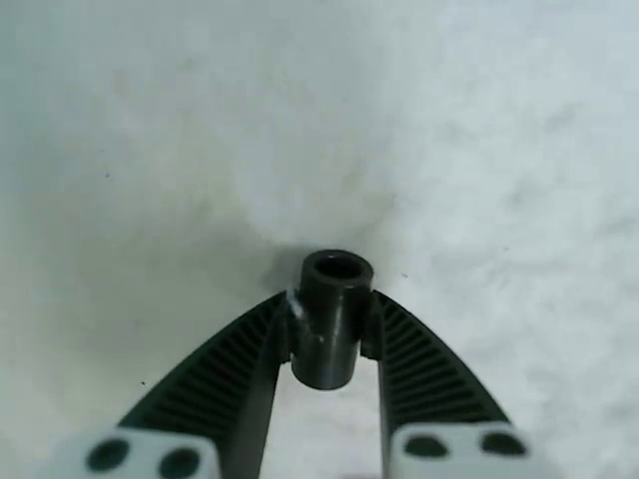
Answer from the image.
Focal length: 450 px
**Question:** Can you estimate how far the point at (436,244) is from the short black sleeve @ (332,329) in meters? Round it.
**Answer:** 0.04

**Question:** Need to know the nearer one: the point at (436,244) or the point at (499,66).
**Answer:** point at (499,66)

**Question:** Depth estimate for the short black sleeve @ (332,329), please. Use meters. Round it.
**Answer:** 0.12

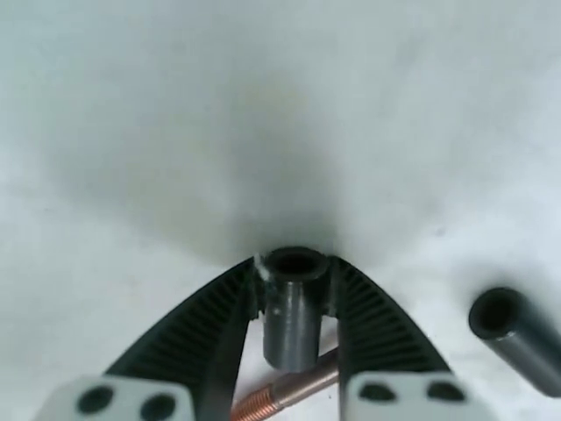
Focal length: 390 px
**Question:** Can you estimate how far the short black sleeve @ (294,309) is from the point at (436,398) in meters? Round it.
**Answer:** 0.05

**Question:** Need to know the nearer one: the point at (66,403) or the point at (276,177).
**Answer:** point at (66,403)

**Question:** Depth estimate for the short black sleeve @ (294,309), please. Use meters. Round it.
**Answer:** 0.11

